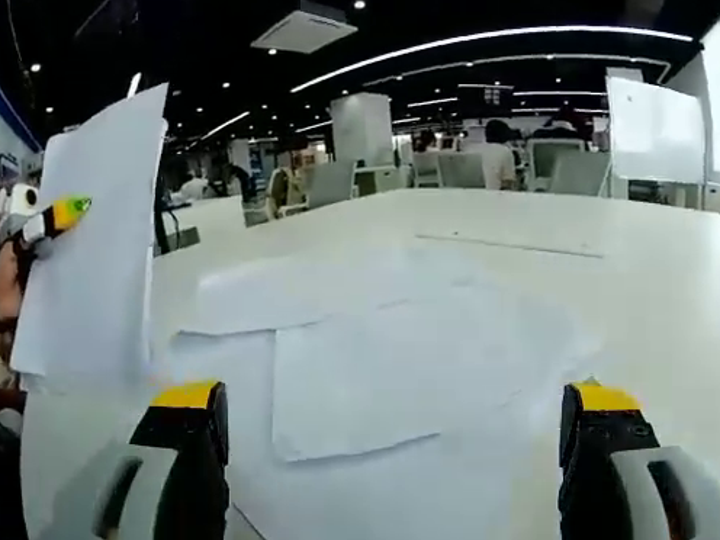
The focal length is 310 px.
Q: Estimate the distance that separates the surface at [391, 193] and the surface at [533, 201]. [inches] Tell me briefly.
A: My estimate is 19.6 inches.
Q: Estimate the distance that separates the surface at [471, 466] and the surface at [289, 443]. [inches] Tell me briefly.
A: My estimate is 3.6 inches.
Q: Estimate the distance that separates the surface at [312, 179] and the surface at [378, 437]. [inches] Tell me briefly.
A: My estimate is 112.3 inches.
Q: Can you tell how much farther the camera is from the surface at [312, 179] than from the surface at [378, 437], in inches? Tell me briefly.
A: 104.5 inches behind.
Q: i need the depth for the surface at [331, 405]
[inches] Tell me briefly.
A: Approximately 6.6 inches.
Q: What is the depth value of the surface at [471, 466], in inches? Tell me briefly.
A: Estimated at 4.5 inches.
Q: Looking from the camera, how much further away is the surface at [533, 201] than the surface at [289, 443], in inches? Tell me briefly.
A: 21.5 inches.
